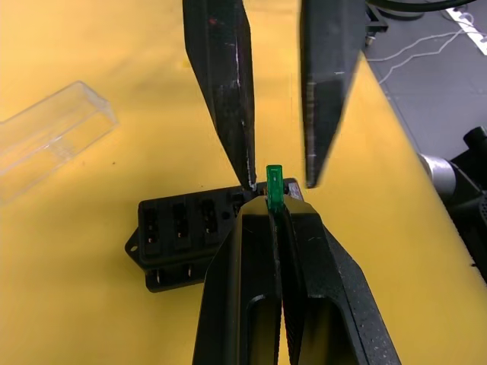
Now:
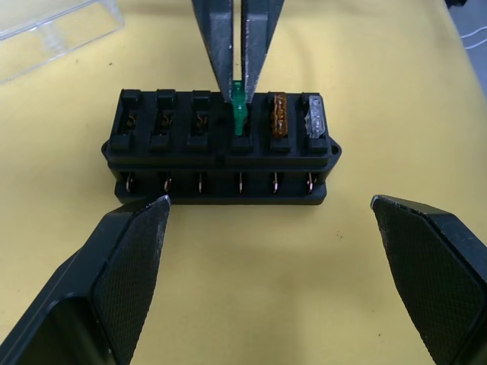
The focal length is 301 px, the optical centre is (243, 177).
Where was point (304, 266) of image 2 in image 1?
hidden
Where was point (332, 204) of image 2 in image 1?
hidden
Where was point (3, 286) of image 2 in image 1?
out of view
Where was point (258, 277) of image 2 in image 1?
hidden
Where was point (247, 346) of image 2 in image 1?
out of view
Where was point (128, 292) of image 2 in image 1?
on the gripper
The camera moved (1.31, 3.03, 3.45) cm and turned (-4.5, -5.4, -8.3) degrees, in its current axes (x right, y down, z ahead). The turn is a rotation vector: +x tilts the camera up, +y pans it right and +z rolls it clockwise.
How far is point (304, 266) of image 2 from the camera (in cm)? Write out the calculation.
Same point in image 1: hidden, so can't triangulate
Depth by eye ≈ 12.5 cm
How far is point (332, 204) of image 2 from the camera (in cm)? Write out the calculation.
Same point in image 1: hidden, so can't triangulate
Depth by eye ≈ 14.1 cm
